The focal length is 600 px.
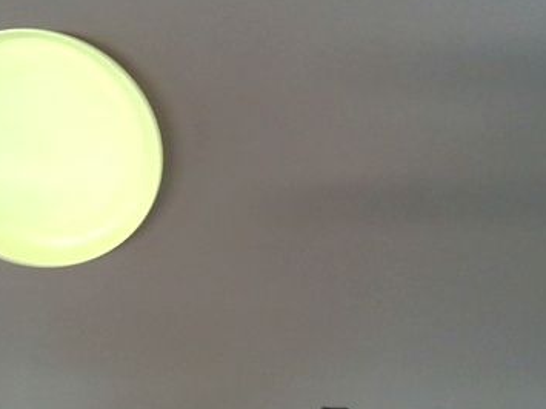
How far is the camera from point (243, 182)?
46.2 centimetres

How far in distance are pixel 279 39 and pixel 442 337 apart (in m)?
0.296

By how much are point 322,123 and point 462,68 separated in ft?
0.343

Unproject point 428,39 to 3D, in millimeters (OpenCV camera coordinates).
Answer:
(107, -116, 434)

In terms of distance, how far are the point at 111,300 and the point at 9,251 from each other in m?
0.095

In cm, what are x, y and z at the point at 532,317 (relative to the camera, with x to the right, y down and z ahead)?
(21.9, 9.7, 54.1)

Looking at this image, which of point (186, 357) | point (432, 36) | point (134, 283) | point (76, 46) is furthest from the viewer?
point (186, 357)

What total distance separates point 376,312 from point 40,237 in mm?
287

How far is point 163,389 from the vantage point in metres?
0.537

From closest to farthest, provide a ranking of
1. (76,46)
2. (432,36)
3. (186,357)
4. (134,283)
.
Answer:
1. (76,46)
2. (432,36)
3. (134,283)
4. (186,357)

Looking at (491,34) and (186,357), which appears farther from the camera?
(186,357)

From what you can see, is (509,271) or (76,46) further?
(509,271)

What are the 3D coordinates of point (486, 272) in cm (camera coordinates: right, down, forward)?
(17.4, 5.6, 51.8)

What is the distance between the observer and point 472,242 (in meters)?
0.504

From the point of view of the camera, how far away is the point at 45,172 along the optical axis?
0.437m

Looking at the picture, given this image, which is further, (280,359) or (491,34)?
(280,359)

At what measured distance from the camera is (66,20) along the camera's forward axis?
399 mm

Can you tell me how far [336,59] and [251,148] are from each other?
8.8 centimetres

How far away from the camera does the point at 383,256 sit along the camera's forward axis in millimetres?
501

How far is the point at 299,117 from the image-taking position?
1.463 ft

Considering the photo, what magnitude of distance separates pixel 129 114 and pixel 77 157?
5.4 cm

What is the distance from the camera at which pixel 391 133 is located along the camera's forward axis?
0.459 metres

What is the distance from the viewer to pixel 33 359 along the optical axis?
0.510m
